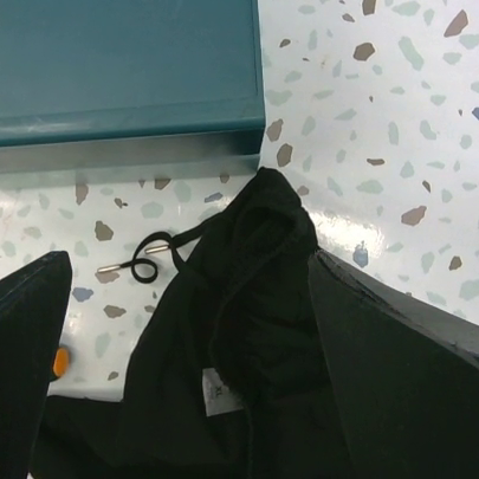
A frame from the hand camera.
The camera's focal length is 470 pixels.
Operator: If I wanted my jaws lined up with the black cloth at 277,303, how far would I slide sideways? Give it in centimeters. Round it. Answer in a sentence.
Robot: Measured left/right from the fingertips, the black cloth at 277,303 sits 7 centimeters to the right.
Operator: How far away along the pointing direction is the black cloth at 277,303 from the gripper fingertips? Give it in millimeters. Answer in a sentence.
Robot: Projected onto the approach axis, the distance from the fingertips to the black cloth at 277,303 comes to 83 millimeters.
